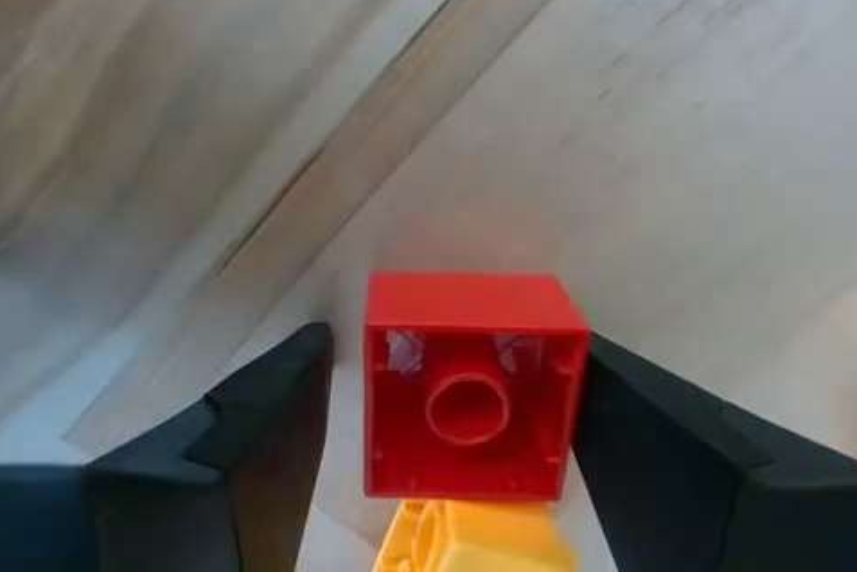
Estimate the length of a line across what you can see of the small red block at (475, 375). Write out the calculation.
Real size ≈ 3.7 cm
Edge pixels: (471, 498), (479, 272)
Size in the image = √((479 − 471)² + (498 − 272)²) = 226 px
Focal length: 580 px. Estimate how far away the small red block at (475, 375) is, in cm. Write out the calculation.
Depth = focal length × real size / size in the image = 580 × 3.7 / 226 = 9.5 cm
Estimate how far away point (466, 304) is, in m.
0.09
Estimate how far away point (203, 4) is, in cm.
8.9
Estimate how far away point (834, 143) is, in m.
0.10
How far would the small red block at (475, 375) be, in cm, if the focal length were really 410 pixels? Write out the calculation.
Depth = focal length × real size / size in the image = 410 × 3.7 / 226 = 6.7 cm
